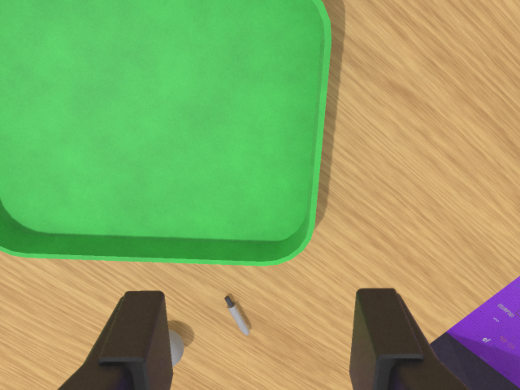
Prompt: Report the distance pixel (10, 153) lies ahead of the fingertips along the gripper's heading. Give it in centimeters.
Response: 33.1 centimeters

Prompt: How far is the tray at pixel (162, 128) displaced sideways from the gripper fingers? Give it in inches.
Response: 3.3 inches left

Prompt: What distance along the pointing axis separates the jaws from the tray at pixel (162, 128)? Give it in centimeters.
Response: 32.7 centimeters

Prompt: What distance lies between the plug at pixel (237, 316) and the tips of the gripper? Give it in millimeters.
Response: 414 millimeters

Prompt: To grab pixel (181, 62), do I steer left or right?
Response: left

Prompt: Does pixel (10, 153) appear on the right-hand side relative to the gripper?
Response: no

